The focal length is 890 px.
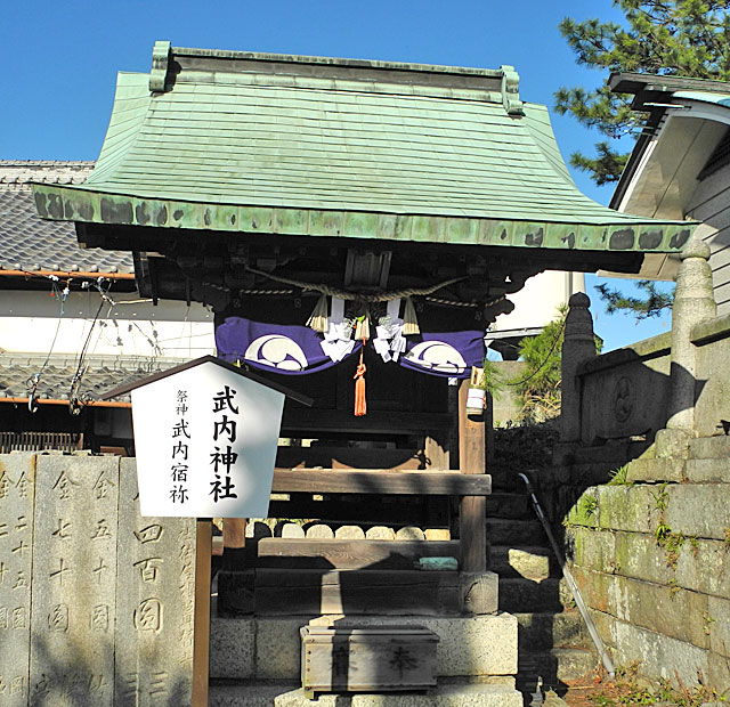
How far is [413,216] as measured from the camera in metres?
7.77

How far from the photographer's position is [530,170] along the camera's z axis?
9445 millimetres

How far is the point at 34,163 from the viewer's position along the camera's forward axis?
21.2 meters

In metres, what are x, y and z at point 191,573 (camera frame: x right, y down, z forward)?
(-1.40, 1.77, 7.19)

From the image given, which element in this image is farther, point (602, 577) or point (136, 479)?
point (602, 577)

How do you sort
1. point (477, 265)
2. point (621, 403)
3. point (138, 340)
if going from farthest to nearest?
point (138, 340) → point (621, 403) → point (477, 265)

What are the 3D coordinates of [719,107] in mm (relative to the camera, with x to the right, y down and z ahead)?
(4368, -3031, 11016)

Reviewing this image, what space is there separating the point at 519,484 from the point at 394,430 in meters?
3.78

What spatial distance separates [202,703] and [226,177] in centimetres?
467

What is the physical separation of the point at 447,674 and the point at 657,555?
233 cm

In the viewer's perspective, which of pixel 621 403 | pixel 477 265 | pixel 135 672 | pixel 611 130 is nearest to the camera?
pixel 135 672

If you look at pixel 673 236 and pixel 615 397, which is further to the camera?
pixel 615 397

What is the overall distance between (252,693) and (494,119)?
6655mm

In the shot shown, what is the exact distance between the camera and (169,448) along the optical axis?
6098mm

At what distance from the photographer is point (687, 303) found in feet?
29.7

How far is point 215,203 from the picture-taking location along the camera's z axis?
7598mm

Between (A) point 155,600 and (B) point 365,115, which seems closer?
(A) point 155,600

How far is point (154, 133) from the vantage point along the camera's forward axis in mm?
9242

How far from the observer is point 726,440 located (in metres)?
8.06

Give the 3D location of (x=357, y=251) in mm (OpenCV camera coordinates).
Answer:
(-68, -943, 8250)

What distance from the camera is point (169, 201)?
7.53 metres

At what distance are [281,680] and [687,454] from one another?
4.43 m

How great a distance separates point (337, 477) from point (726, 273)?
21.9ft
